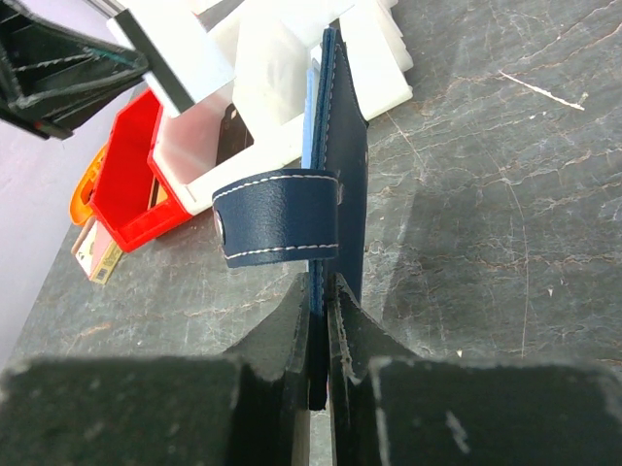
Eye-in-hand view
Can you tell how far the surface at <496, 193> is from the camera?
The range from the camera to the surface at <496, 193> is 25.0 centimetres.

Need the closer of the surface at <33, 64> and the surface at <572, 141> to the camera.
In the comparison between the surface at <33, 64> and the surface at <572, 141>, the closer to the camera is the surface at <572, 141>.

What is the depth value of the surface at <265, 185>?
Relative to the camera, the surface at <265, 185> sits at a depth of 10.0 centimetres.

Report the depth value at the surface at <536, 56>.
From where the picture was taken, the surface at <536, 56> is about 27.0 centimetres away.

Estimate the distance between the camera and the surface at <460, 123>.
The estimated depth of the surface at <460, 123> from the camera is 28.8 centimetres.

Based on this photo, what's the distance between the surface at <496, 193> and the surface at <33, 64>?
The surface at <496, 193> and the surface at <33, 64> are 31.0 centimetres apart.

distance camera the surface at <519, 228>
Seen from the camera, the surface at <519, 228> lies at a depth of 23.2 centimetres.

